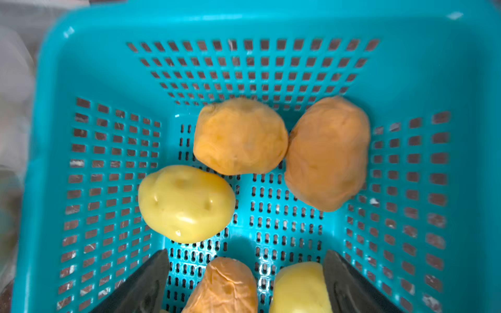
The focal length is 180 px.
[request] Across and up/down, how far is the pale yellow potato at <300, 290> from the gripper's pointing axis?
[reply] 4.5 cm to the right and 6.7 cm down
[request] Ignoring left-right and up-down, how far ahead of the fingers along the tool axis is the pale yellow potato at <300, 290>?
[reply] 2.1 cm
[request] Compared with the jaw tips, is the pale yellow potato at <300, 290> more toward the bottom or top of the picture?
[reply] bottom
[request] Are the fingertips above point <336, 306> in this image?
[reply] yes
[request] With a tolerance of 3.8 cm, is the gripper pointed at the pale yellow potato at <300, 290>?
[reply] no
